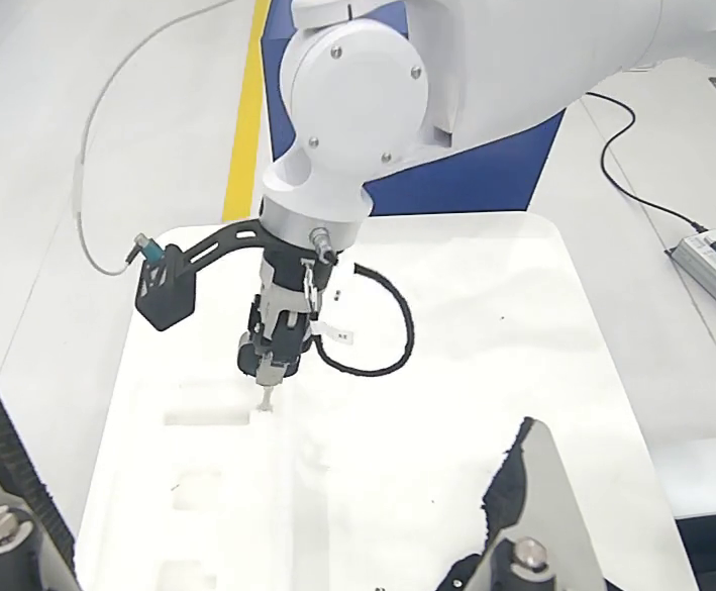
the spot at (667, 241) or the spot at (558, 314) nearer to camera The spot at (558, 314).
I want to know how far the spot at (622, 341) is from the camera. 1.42m.
Could you check which is nearer to the camera, the spot at (601, 106) or the spot at (218, 451)? The spot at (218, 451).
Tell me the distance from the viewpoint to the spot at (1, 136). 2.05m.
How far apart are the spot at (141, 97) and the spot at (558, 314) in real space, point to point? 2.21m.
How far away does the spot at (141, 97) sit from the point where this was shot? 2.24m.
